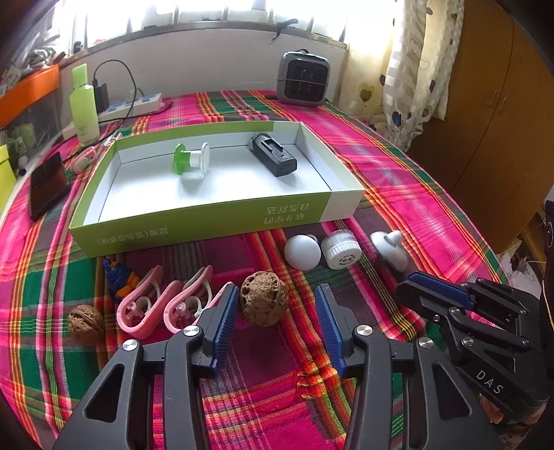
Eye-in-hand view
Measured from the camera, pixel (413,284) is 4.6 inches away.
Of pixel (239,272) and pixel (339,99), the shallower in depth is pixel (239,272).
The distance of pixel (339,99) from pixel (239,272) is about 31.0 inches.
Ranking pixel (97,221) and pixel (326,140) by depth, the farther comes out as pixel (326,140).
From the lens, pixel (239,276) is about 5.6 inches away.
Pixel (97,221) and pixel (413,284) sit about 10.2 inches from each other.
